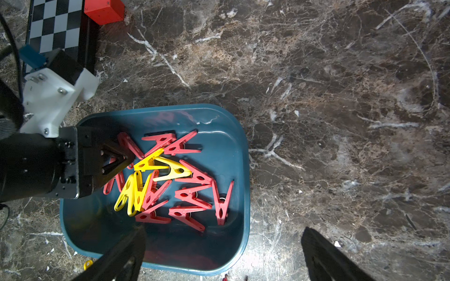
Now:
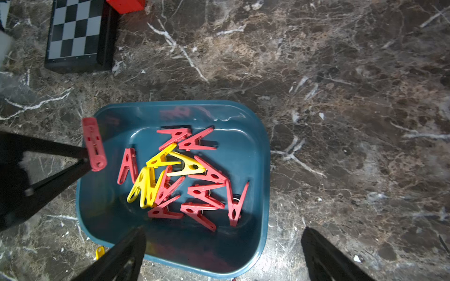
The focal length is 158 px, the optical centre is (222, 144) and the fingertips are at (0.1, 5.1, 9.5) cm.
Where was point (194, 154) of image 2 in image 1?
[179, 158]
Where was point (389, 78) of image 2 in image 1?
[353, 75]
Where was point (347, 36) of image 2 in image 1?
[315, 39]
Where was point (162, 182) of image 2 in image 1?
[149, 186]
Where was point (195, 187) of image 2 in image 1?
[182, 190]
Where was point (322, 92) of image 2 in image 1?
[295, 91]
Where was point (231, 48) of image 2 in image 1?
[209, 54]
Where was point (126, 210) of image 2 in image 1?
[113, 220]
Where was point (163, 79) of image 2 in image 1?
[145, 86]
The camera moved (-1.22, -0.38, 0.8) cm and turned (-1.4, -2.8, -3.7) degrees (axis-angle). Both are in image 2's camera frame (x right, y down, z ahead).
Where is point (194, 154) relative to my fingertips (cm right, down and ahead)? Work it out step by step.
Same point in image 1: (179, 158)
Lens distortion: small
Corrected for the turn = (179, 158) rotated by (1.4, 2.8, 3.7) degrees = (187, 151)
Parallax in x = 187 - 194 = -7 px, too small to triangulate
Depth by eye ≈ 23.7 cm
Right of the camera = (x - centre x) × depth / focal length = (194 - 222) × 23.7 / 158 = -4.2 cm
Down from the camera = (y - centre y) × depth / focal length = (154 - 144) × 23.7 / 158 = 1.5 cm
Offset = (right, down, depth) - fingertips = (-4.2, 1.5, 23.7) - (0.1, 5.1, 9.5) = (-4.3, -3.6, 14.2) cm
If I closed now, would that point be between the fingertips? no
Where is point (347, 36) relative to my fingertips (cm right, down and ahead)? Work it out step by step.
Same point in image 1: (315, 39)
Lens distortion: small, but non-square pixels can throw off triangulation
Depth by eye ≈ 19.8 cm
Right of the camera ≈ 15.8 cm
Down from the camera ≈ -12.6 cm
Offset = (right, down, depth) - fingertips = (15.8, -12.6, 19.8) - (0.1, 5.1, 9.5) = (15.7, -17.7, 10.3) cm
If I closed now, would that point be between the fingertips? no
